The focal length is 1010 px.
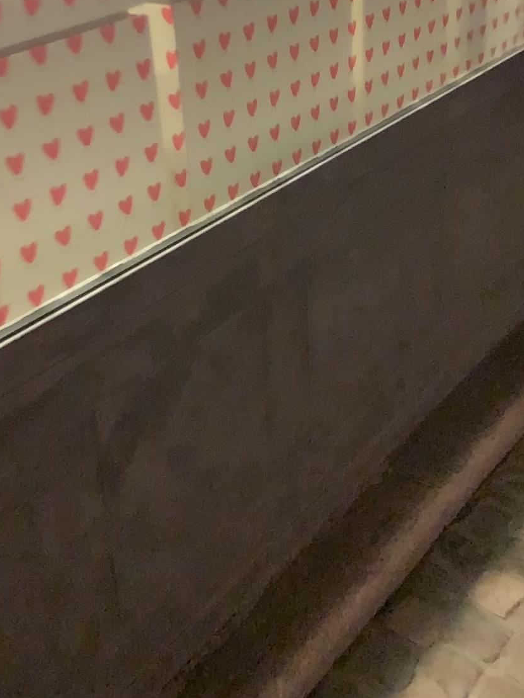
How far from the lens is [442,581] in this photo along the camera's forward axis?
1.88 m

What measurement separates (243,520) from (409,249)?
1.92 feet

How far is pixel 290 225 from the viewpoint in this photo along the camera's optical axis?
5.01 feet

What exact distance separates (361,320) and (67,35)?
743 millimetres

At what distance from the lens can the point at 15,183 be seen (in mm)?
1327

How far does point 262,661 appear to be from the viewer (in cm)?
164

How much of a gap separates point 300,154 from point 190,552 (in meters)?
0.71

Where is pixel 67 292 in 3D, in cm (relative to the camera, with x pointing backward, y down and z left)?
(-123, -7, 24)

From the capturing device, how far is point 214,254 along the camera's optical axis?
4.56 ft

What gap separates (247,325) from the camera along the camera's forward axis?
1510mm

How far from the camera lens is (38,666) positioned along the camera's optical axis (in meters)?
1.34

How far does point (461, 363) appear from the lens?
7.41 feet

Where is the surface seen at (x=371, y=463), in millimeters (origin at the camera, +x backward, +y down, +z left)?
(-1985, 217, -211)

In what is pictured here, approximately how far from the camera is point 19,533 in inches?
48.6

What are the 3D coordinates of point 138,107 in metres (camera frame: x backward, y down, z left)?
(-1.47, -0.36, 0.18)
